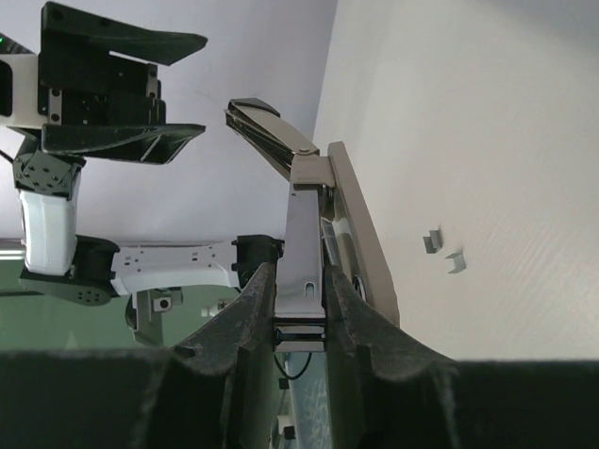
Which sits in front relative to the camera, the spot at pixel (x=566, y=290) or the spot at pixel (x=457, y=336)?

The spot at pixel (x=566, y=290).

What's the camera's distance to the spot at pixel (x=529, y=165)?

24.1 cm.

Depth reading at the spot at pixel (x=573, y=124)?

21.2 cm.

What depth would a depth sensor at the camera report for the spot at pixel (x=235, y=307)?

10.0 cm.

